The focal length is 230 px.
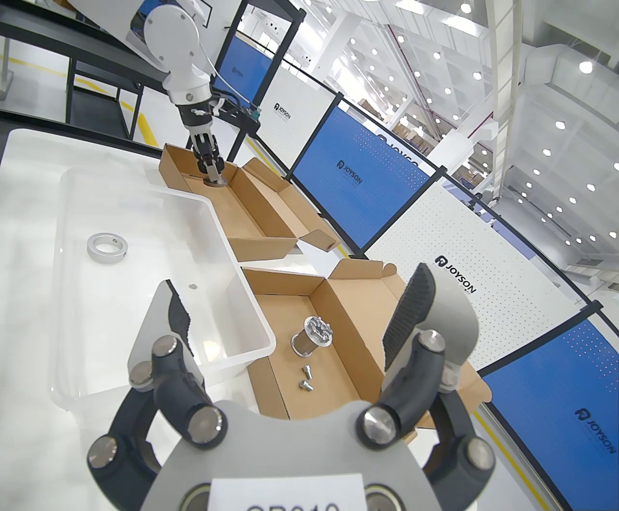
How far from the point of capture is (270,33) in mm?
4119

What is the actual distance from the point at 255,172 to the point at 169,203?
1.394ft

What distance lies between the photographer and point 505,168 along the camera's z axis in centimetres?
508.4

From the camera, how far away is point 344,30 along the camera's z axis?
4632 millimetres

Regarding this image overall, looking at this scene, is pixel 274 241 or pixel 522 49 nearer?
pixel 274 241

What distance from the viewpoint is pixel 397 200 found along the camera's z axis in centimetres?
238.8

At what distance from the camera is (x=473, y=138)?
169.16 inches

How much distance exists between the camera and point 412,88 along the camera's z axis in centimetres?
510.9

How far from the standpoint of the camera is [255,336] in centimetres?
27.4

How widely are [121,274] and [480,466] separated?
39.5 centimetres

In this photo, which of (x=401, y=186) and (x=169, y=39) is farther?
(x=401, y=186)

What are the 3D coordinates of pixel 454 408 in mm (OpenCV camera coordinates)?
(47, 49, 69)

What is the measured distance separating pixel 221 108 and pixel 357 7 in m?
5.991

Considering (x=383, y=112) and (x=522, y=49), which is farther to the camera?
(x=383, y=112)

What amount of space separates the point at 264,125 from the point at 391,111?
11.729ft

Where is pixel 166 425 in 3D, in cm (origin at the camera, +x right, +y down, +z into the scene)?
(-13.8, 17.4, 22.7)

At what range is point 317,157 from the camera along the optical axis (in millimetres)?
3244

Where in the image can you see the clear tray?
(229,256)
